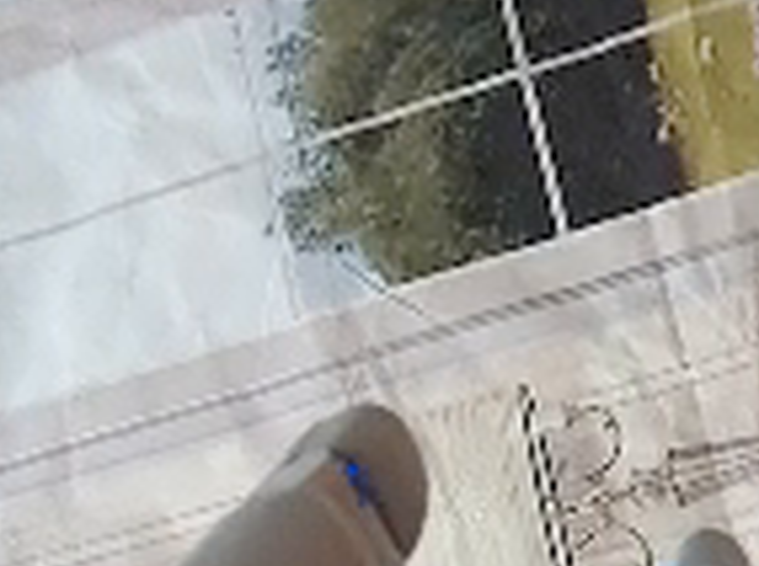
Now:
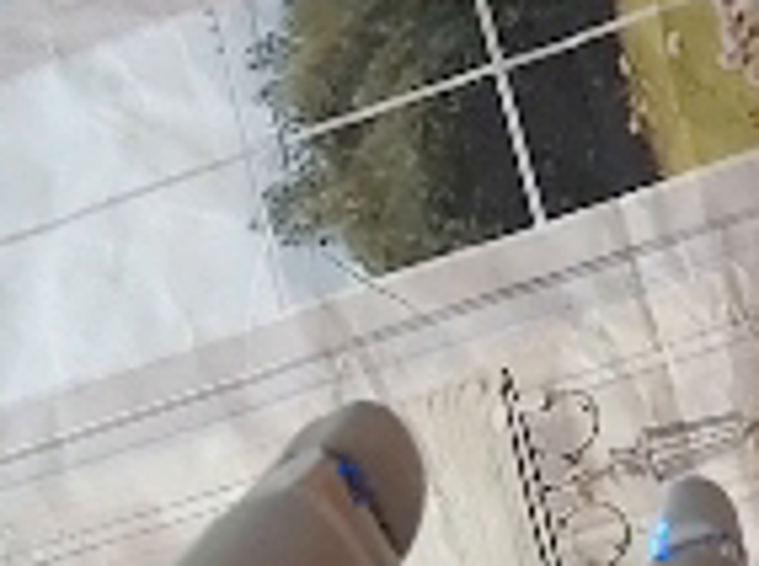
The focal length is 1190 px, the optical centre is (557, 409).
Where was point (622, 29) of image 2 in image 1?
[653, 35]
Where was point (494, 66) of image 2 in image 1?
[519, 72]
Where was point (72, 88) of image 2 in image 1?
[89, 86]
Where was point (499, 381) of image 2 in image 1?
[518, 399]
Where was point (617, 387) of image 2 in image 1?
[641, 404]
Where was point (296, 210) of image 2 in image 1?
[312, 216]
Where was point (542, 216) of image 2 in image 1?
[566, 226]
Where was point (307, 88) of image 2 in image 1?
[327, 90]
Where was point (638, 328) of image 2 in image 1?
[663, 344]
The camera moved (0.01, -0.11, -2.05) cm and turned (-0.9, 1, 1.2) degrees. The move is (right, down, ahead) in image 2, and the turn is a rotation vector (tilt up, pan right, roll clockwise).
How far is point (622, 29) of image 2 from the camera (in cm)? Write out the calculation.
Same point in image 1: (653, 35)
Lens distortion: small, but non-square pixels can throw off triangulation
Depth ≈ 56.6 cm
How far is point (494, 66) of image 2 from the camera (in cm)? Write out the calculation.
Same point in image 1: (519, 72)
Lens distortion: small, but non-square pixels can throw off triangulation
Depth ≈ 57.2 cm
